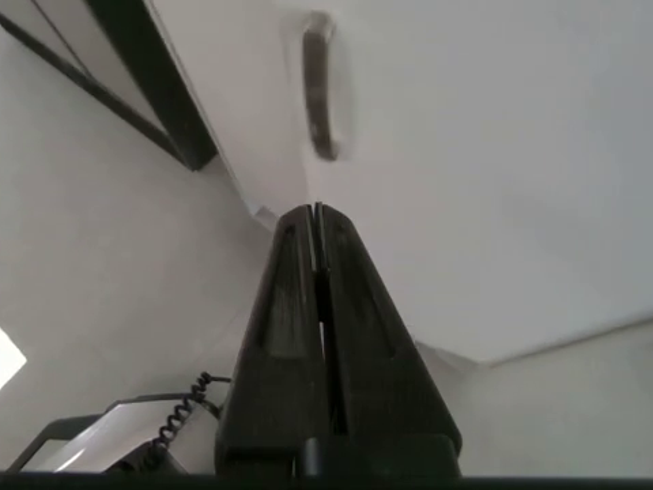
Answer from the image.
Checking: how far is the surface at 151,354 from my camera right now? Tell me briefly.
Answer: 0.942 metres, roughly.
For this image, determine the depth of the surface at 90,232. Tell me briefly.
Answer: Approximately 1.041 metres.
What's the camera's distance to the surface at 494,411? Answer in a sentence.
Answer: The depth is 0.858 metres.
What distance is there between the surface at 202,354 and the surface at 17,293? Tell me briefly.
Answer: Just about 0.504 metres.
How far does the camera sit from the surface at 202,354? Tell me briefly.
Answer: 0.934 metres, roughly.
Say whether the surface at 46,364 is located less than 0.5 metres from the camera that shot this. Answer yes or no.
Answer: no
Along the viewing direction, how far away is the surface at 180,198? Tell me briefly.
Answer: Roughly 1.045 metres from the viewpoint.
